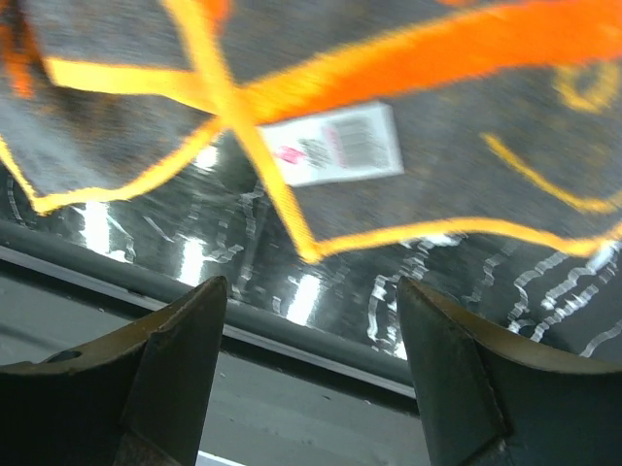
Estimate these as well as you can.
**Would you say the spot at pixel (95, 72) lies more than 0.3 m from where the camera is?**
No

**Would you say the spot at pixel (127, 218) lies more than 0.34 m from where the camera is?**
No

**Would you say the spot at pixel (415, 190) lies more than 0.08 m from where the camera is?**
Yes

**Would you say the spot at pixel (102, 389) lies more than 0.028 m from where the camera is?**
Yes

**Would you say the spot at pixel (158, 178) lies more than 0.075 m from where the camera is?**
Yes

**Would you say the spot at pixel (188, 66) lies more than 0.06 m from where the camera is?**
Yes

